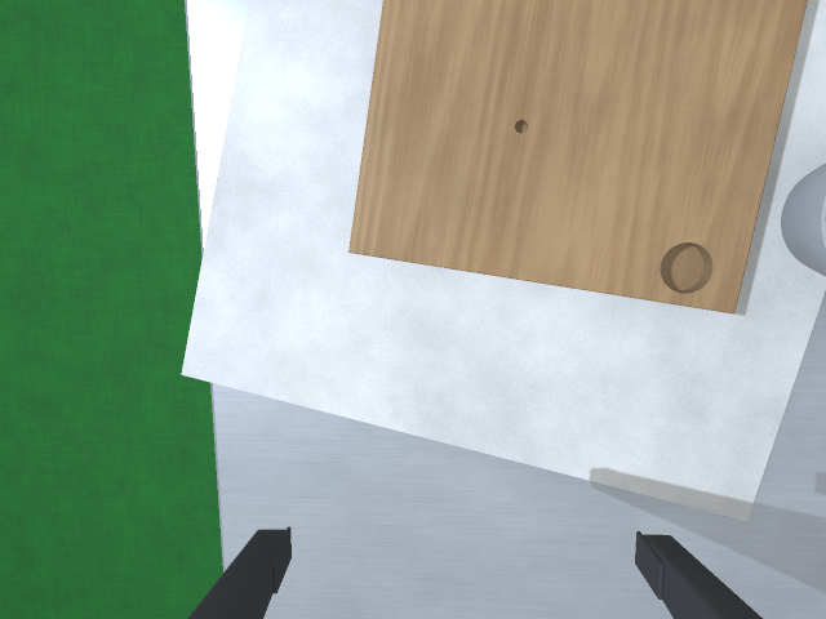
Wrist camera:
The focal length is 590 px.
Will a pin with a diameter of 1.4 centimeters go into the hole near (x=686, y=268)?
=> yes
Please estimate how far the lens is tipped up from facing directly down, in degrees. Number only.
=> 9
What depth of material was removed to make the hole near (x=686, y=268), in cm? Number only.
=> 0.9
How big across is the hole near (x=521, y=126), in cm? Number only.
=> 0.5
